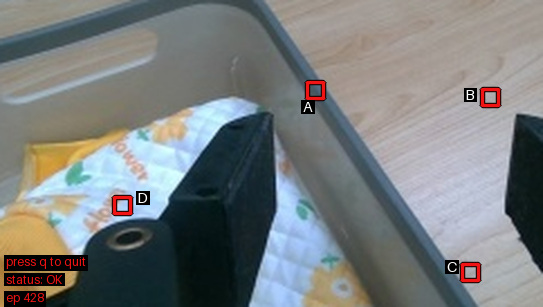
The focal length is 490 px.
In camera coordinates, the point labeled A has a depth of 212 mm.
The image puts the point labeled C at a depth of 246 mm.
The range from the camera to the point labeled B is 310 mm.
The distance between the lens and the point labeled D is 233 mm.
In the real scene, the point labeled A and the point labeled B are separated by 161 mm, point to point.
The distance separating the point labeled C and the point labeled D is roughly 175 mm.
